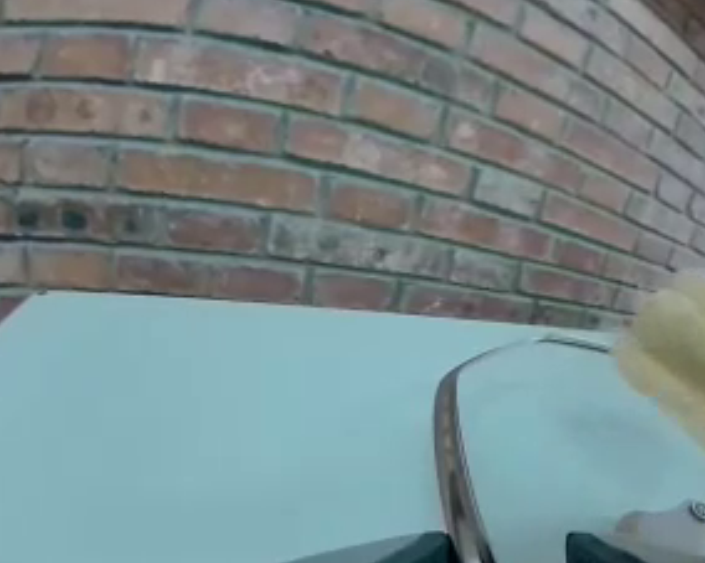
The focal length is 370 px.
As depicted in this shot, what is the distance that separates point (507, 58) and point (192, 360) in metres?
0.489

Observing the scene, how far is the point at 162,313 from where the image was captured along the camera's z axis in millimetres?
341

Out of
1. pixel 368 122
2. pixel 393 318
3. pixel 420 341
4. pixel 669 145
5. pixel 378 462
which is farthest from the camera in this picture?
pixel 669 145

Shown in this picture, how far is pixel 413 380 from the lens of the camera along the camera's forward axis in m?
0.297

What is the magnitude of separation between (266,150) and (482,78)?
0.902 ft

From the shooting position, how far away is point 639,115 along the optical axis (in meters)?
0.482

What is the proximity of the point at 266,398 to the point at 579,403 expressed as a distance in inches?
10.48

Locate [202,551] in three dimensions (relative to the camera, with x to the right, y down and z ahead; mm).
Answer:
(-75, 112, 147)

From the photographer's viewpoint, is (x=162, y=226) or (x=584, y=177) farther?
(x=584, y=177)

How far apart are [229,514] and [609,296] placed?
69.6cm

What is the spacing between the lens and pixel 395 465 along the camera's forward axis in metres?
0.207

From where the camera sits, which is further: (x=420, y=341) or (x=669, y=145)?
(x=669, y=145)

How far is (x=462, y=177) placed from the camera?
488mm

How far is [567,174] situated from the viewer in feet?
1.653

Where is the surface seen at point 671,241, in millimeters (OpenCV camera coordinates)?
(620, -110, 576)

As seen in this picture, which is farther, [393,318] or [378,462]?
[393,318]

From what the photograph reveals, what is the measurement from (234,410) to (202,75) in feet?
1.171

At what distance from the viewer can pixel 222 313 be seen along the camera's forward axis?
359mm

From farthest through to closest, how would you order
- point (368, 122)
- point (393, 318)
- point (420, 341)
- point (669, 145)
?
point (669, 145)
point (368, 122)
point (393, 318)
point (420, 341)

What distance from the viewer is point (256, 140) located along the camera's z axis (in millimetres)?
443

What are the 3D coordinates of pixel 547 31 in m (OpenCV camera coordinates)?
(0.229, -0.356, 0.431)

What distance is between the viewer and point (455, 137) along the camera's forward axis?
47.0 cm

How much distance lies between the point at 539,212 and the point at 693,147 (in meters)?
0.383
